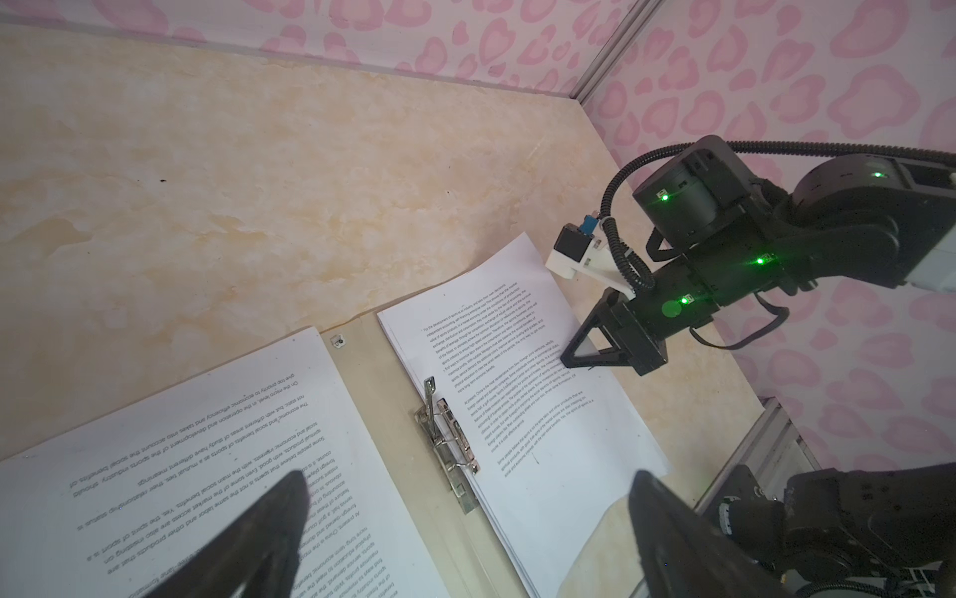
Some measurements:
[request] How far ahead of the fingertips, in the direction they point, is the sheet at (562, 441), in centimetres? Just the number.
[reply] 21.5
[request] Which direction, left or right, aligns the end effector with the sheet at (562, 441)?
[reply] right
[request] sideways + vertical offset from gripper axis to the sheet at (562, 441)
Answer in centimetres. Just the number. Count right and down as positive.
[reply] [11.4, 22.4]
